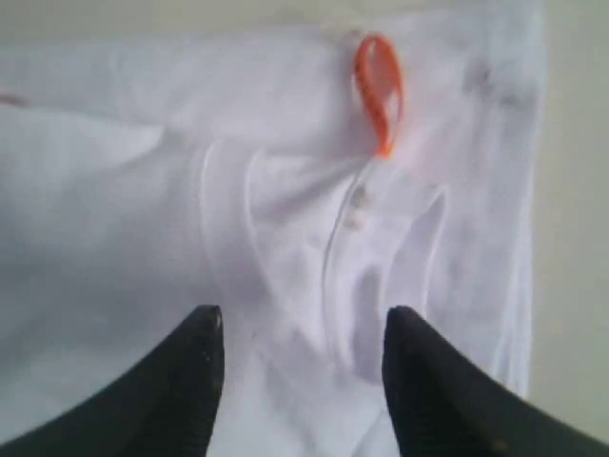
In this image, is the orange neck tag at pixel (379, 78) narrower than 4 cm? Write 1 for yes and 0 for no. 1
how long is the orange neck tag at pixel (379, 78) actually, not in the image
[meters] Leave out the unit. 0.047
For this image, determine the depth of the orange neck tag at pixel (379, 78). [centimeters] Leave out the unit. 19.6
